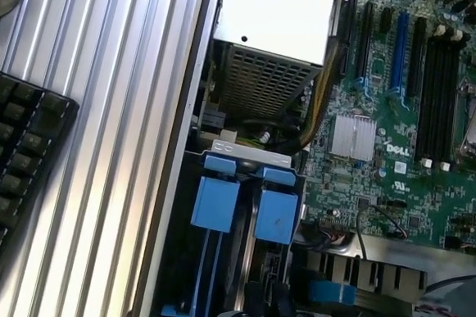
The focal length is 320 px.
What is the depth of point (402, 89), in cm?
32.5
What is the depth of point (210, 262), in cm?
19.9
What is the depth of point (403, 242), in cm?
33.4
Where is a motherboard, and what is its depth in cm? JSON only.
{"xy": [408, 142], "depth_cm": 33.6}
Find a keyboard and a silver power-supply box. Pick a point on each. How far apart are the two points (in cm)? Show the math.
Keyboard: pixel (25, 120), depth ≈ 27.9 cm
Silver power-supply box: pixel (273, 29), depth ≈ 17.4 cm
Gap across the image ≈ 20.8 cm
Depth gap = 27.9 - 17.4 = 10.5 cm
Total distance = √(gap across the image² + depth gap²) = √(20.8² + 10.5²) = 23.3 cm
